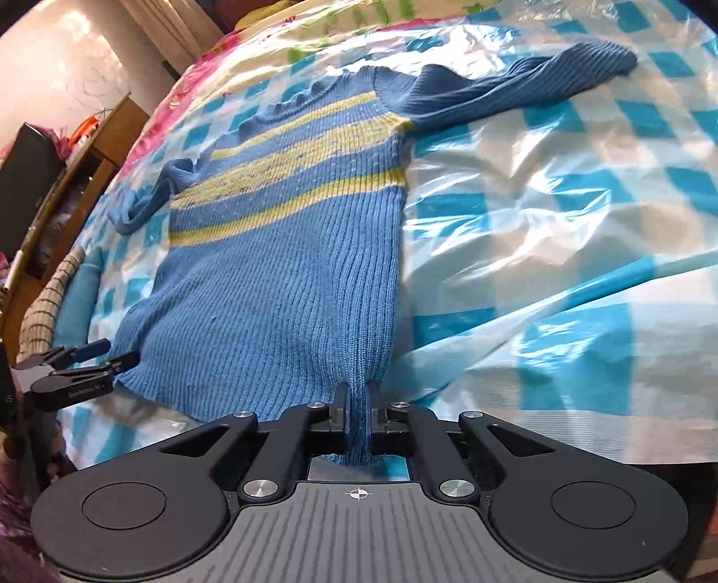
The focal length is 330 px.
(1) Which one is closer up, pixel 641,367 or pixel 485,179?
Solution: pixel 641,367
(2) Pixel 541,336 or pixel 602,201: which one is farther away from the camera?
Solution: pixel 602,201
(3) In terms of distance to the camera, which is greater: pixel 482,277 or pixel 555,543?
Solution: pixel 482,277
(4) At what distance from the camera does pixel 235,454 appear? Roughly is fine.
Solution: 71 millimetres
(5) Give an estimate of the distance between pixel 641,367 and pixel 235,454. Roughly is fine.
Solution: 156 millimetres
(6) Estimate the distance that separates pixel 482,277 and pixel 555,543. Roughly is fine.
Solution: 179 millimetres
